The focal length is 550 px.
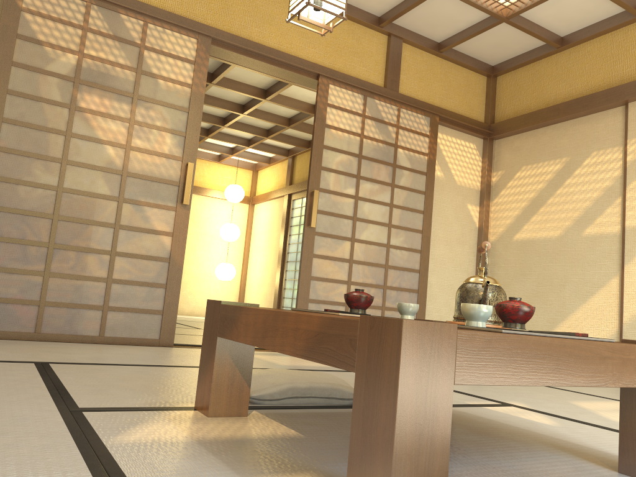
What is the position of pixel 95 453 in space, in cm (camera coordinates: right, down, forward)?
(-48, 47, 120)

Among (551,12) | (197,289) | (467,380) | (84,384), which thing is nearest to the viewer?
(467,380)

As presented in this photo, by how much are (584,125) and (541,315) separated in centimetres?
169

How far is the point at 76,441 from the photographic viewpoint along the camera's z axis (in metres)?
1.26

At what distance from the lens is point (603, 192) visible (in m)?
4.54

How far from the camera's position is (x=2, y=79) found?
3.35m

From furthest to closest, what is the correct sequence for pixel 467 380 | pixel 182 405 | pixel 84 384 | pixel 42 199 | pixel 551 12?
pixel 551 12 → pixel 42 199 → pixel 84 384 → pixel 182 405 → pixel 467 380

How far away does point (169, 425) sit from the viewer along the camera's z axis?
1.50 m

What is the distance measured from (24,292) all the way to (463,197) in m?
3.92

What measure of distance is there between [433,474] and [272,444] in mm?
558

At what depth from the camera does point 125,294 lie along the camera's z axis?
12.0 feet

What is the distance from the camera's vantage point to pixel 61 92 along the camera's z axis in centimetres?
353

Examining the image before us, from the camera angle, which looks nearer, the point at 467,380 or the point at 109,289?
the point at 467,380

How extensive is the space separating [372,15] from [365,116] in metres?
0.95

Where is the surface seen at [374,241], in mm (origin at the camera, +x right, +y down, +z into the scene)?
(488, 29, 4733)

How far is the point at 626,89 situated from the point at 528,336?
161 inches

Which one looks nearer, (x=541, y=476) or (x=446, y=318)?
(x=541, y=476)

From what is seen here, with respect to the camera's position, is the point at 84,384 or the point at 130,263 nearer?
the point at 84,384

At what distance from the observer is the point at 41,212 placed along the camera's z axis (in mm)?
3423

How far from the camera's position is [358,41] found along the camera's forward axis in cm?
490

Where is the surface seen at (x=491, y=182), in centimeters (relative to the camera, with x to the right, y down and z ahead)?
(175, -57, 556)

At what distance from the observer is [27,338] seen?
334 centimetres

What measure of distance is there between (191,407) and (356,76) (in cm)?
374
